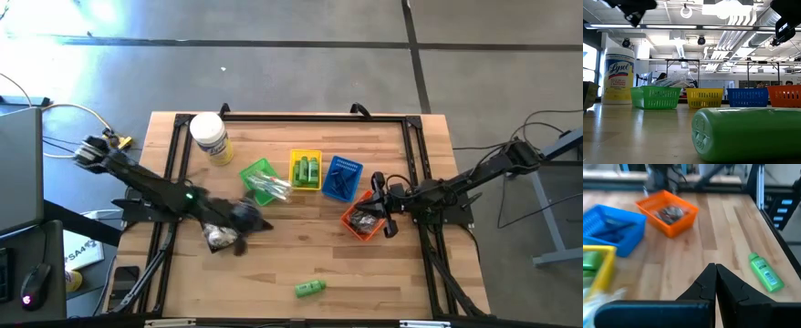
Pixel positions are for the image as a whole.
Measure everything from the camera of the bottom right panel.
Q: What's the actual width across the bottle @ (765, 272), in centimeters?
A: 3.7 centimeters
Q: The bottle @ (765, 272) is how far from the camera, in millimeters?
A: 310 millimeters
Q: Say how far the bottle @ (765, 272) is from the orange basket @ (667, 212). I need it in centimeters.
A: 29.9 centimeters
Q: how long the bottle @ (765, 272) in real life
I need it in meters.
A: 0.096 meters
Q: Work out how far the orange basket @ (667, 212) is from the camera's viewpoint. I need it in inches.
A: 16.5 inches
